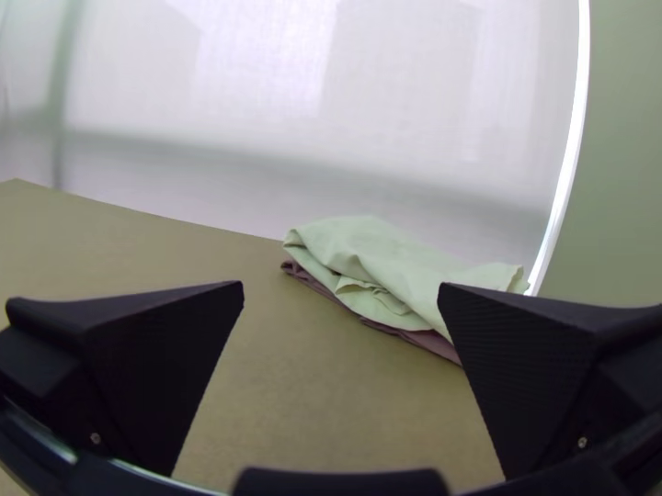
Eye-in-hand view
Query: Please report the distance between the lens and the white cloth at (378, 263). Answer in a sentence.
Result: Seen from the camera, the white cloth at (378, 263) lies at a depth of 14.5 inches.
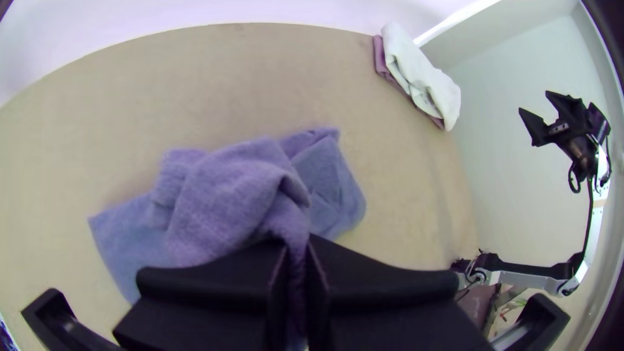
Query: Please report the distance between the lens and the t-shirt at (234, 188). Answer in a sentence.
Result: Seen from the camera, the t-shirt at (234, 188) lies at a depth of 3.4 inches.
